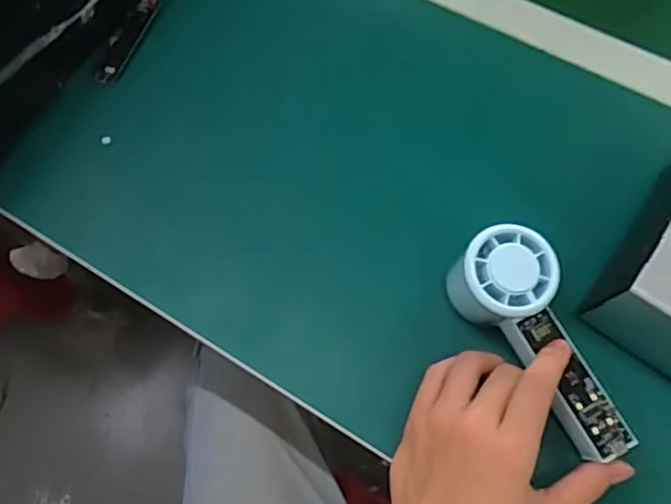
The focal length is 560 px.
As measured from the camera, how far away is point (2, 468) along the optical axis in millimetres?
1026

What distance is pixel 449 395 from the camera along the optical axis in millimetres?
347

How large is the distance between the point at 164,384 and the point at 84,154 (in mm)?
764

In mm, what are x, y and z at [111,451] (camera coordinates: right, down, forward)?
(-427, 380, 1058)

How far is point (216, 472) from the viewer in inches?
21.92

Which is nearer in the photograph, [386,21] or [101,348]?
[386,21]

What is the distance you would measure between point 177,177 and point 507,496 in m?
0.327

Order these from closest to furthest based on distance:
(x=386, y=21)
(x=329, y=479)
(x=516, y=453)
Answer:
(x=516, y=453) → (x=386, y=21) → (x=329, y=479)

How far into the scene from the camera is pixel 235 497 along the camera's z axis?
534mm

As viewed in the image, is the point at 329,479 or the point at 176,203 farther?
the point at 329,479

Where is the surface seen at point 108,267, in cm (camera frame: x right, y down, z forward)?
(-16.6, 1.1, 40.3)

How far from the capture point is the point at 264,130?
487 millimetres

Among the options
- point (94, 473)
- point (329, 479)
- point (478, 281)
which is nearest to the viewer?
point (478, 281)

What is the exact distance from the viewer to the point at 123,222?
421mm

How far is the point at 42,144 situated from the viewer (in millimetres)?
425

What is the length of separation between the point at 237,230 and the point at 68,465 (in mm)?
832

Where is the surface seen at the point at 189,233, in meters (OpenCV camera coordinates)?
(-0.116, -0.014, 0.439)

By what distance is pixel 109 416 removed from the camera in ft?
3.518

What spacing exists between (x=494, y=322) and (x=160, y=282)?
0.783 ft

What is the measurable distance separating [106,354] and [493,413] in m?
0.932

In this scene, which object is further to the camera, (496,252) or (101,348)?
(101,348)

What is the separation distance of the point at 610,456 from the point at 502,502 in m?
0.078

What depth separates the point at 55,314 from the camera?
107.3 cm
